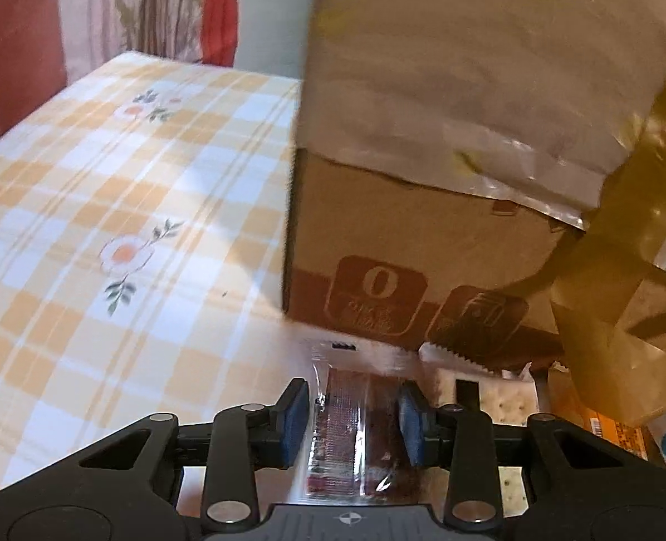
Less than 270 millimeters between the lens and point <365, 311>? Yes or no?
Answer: Yes.
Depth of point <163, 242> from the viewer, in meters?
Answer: 0.214 meters, roughly.
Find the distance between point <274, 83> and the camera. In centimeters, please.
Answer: Looks like 37.4 centimeters.
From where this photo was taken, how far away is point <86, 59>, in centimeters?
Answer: I'd estimate 38.6 centimeters.
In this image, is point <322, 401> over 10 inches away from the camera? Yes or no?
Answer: No.
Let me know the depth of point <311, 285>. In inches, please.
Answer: Roughly 6.6 inches from the viewpoint.
